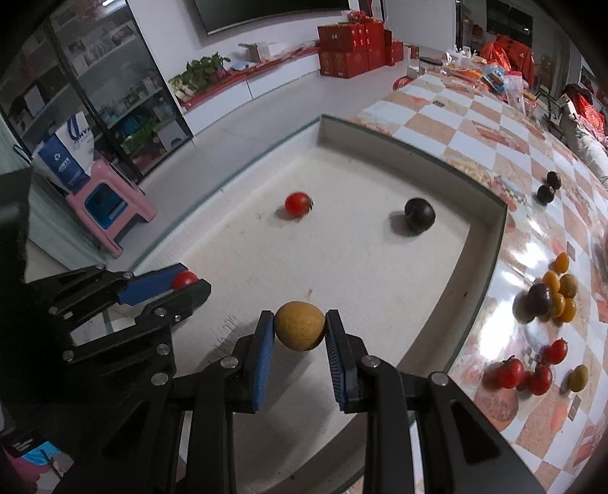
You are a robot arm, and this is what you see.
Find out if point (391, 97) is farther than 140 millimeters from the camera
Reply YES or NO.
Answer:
YES
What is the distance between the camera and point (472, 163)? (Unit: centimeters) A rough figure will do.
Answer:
about 20 centimeters
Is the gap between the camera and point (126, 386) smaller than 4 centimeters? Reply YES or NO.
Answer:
NO
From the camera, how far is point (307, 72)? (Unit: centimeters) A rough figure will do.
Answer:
about 164 centimeters
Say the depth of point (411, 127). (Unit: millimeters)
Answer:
about 247 millimeters
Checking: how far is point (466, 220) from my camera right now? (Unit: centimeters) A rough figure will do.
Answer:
about 17 centimeters
